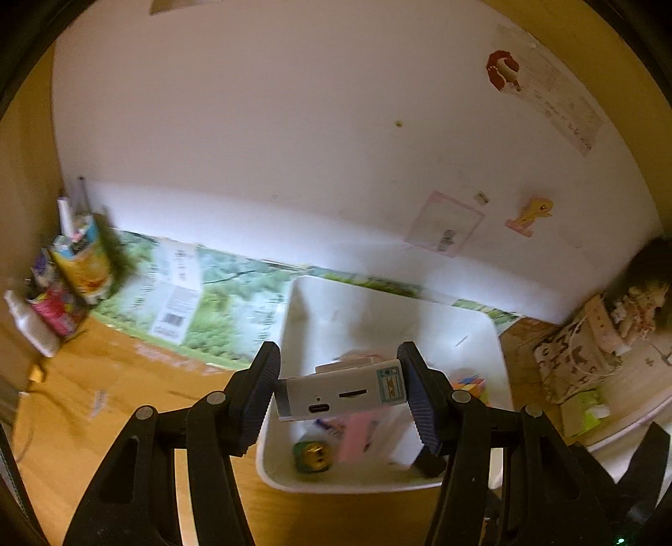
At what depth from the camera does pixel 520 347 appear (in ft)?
1.46

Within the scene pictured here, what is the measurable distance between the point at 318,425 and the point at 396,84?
335 mm

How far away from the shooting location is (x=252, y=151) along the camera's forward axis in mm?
210

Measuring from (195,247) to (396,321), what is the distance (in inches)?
11.84

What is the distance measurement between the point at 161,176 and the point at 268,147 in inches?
5.31

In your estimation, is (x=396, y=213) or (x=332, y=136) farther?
(x=396, y=213)

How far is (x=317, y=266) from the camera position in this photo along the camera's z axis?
31.2cm

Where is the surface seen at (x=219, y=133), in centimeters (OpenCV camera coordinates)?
(-10.9, -13.7, 19.4)

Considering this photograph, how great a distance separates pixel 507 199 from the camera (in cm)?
22.3

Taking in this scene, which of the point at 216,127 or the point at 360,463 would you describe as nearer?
the point at 216,127

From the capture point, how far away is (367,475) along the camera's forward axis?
230 millimetres

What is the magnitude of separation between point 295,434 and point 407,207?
282mm

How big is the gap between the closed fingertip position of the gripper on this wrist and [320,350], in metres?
0.23

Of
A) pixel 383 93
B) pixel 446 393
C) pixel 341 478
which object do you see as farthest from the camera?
pixel 341 478

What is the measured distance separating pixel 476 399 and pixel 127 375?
377 millimetres

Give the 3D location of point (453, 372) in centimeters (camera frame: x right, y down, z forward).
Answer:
(19.2, 15.2, 37.6)

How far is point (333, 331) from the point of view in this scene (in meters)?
0.37

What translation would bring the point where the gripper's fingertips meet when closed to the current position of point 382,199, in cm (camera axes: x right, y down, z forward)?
(4.5, -11.4, 11.1)

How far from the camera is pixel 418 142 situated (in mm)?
195

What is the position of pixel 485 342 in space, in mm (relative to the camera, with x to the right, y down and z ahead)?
(232, 96, 349)

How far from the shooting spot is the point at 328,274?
12.63 inches

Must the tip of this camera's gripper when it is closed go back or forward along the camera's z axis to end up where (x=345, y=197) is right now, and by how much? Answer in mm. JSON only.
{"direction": "forward", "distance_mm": 113}

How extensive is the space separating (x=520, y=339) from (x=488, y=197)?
14.49 inches

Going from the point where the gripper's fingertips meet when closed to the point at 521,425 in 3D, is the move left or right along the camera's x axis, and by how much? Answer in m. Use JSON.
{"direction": "right", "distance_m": 0.061}

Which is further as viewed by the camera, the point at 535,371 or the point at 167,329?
the point at 535,371

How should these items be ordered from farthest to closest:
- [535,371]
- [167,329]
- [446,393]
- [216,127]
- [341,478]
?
[535,371]
[167,329]
[341,478]
[216,127]
[446,393]

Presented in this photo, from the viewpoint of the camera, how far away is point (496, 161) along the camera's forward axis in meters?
0.20
